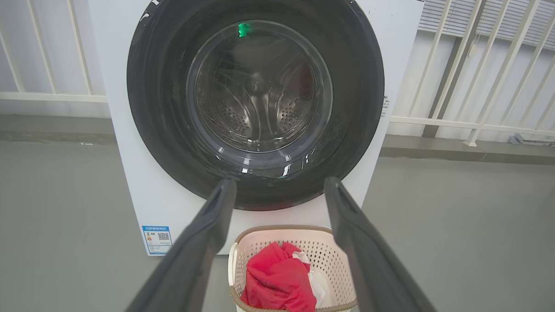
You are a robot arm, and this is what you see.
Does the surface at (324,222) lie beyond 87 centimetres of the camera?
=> no
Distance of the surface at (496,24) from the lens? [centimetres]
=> 129.5
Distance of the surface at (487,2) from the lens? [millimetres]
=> 1263
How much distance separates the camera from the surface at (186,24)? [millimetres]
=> 394
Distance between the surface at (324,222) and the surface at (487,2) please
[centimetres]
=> 168.8
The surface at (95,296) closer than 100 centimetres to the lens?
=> yes
